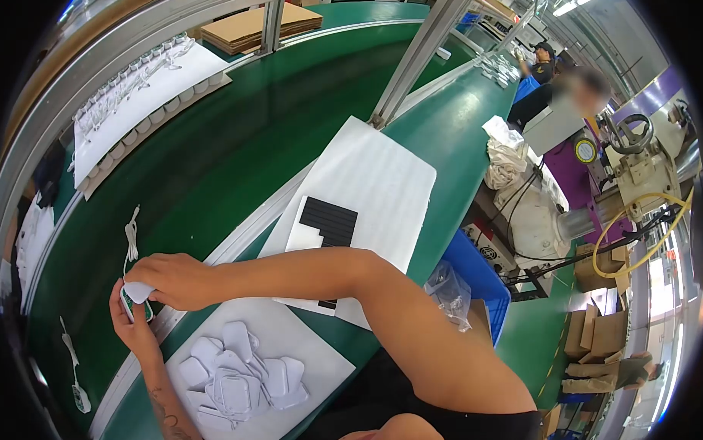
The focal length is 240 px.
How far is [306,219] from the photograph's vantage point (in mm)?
423

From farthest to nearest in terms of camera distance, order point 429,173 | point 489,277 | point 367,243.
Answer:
point 489,277 > point 429,173 > point 367,243

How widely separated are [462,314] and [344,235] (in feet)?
1.547

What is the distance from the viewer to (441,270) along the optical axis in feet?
2.632

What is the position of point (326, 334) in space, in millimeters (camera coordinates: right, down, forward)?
(-42, 196, 369)

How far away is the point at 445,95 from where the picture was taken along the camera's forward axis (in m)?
0.730

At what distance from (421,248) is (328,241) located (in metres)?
0.193

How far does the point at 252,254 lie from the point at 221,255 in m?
0.060

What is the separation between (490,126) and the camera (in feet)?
2.457

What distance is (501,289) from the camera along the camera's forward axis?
80.8 cm

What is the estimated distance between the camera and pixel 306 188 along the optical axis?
0.440 meters

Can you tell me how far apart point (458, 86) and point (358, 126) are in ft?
2.031

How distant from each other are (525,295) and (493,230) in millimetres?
404

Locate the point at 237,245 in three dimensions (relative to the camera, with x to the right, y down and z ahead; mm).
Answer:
(-202, 44, 378)

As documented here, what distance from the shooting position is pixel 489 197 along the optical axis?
2.224 ft

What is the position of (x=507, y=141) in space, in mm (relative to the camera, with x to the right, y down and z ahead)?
(609, -314, 732)

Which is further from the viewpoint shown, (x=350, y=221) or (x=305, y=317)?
(x=350, y=221)

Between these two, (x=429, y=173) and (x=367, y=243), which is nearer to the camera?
(x=367, y=243)

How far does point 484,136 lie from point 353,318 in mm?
763

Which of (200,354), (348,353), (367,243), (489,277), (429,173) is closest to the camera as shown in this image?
(200,354)

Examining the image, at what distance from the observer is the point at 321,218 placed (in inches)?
16.97

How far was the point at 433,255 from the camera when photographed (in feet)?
1.548

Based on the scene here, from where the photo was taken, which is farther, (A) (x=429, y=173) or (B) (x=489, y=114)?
(B) (x=489, y=114)
